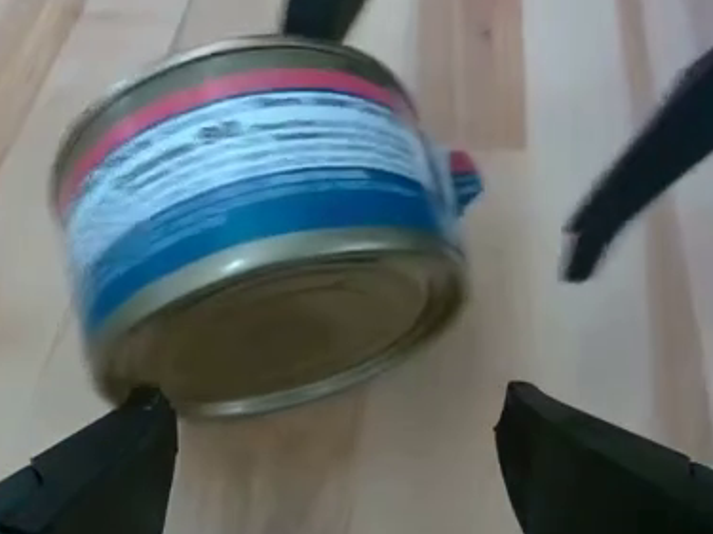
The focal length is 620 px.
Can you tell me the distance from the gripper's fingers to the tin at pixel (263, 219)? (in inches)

1.5 inches.

